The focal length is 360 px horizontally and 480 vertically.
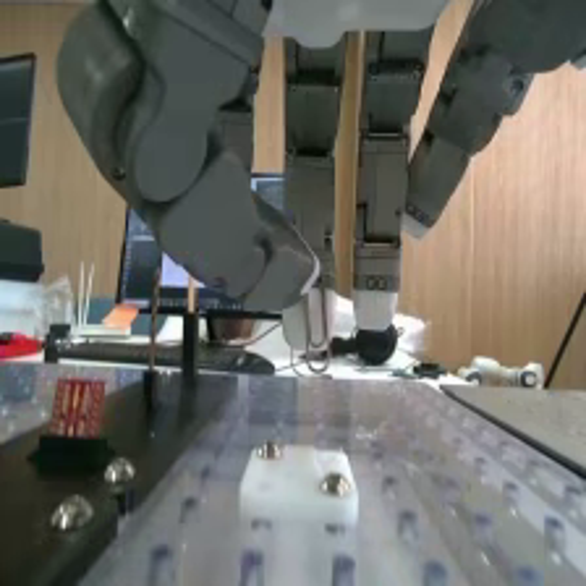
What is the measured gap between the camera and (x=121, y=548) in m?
0.10

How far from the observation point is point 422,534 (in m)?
0.11

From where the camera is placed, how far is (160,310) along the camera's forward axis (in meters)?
1.04

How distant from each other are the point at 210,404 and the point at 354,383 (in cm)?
15.7

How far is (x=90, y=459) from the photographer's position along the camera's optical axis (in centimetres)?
13.1

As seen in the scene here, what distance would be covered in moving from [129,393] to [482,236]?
9.592 ft

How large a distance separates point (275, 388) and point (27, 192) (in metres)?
3.38

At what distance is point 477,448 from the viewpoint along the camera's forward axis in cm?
18.7

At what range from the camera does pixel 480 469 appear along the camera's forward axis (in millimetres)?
162

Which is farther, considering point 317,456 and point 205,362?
point 205,362

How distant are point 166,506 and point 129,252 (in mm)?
1069

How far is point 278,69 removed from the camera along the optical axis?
287.7 cm

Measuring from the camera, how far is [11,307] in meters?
1.16

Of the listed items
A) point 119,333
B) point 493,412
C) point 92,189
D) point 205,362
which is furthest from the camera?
point 92,189

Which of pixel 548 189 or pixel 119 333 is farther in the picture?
pixel 548 189

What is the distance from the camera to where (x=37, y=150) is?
2851 millimetres

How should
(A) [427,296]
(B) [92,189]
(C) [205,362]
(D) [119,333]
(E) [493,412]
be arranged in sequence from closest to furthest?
(E) [493,412]
(C) [205,362]
(D) [119,333]
(A) [427,296]
(B) [92,189]

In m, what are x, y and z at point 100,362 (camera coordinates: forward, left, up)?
(0.825, 0.454, -0.123)

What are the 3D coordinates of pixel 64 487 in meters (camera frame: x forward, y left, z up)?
(0.113, 0.074, -0.047)

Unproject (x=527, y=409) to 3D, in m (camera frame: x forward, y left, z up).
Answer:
(0.280, -0.181, -0.070)

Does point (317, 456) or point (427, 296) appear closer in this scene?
point (317, 456)

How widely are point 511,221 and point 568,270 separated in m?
0.52

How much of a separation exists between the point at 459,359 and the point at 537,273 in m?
0.85
